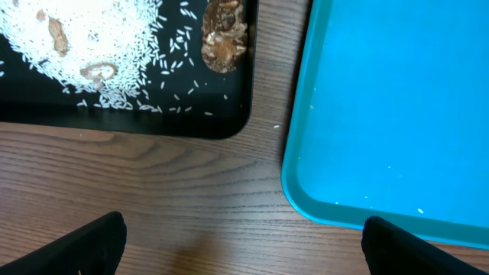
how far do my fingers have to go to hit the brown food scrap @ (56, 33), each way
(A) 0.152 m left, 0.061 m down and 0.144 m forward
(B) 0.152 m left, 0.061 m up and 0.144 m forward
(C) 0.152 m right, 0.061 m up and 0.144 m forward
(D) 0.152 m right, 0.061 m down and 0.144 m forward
B
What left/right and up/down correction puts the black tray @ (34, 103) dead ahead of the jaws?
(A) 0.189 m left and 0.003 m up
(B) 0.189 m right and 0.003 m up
A
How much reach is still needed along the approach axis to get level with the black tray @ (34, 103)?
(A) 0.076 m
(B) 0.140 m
B
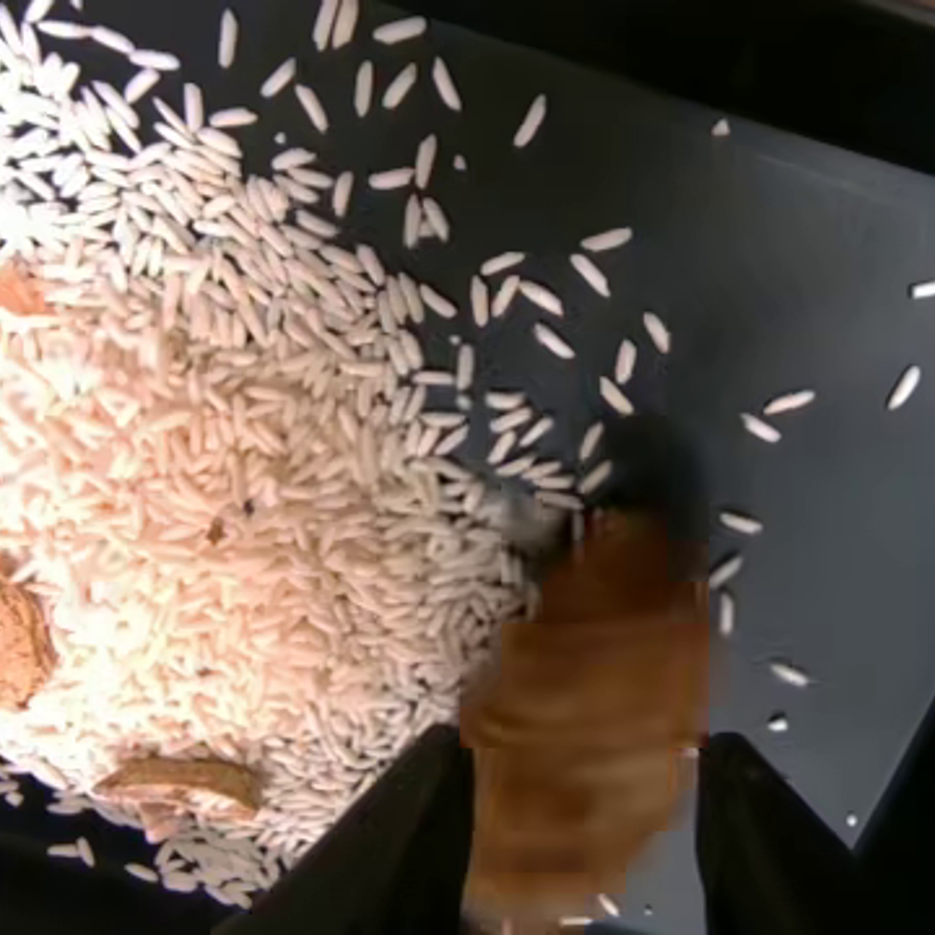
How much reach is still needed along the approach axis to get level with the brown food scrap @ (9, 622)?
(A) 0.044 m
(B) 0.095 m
A
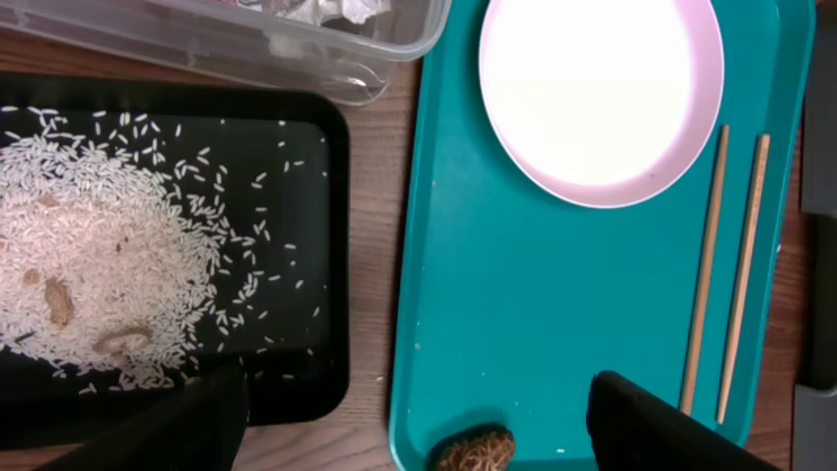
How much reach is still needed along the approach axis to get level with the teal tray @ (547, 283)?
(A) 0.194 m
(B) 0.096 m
A
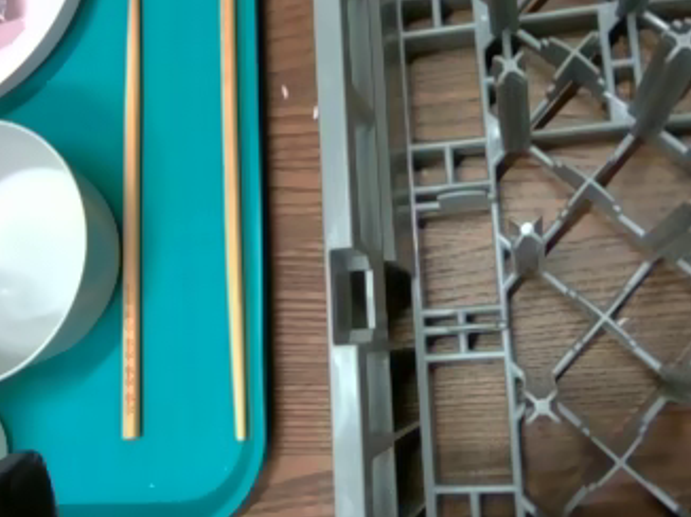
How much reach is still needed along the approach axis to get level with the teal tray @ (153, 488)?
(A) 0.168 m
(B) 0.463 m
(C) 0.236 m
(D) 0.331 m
A
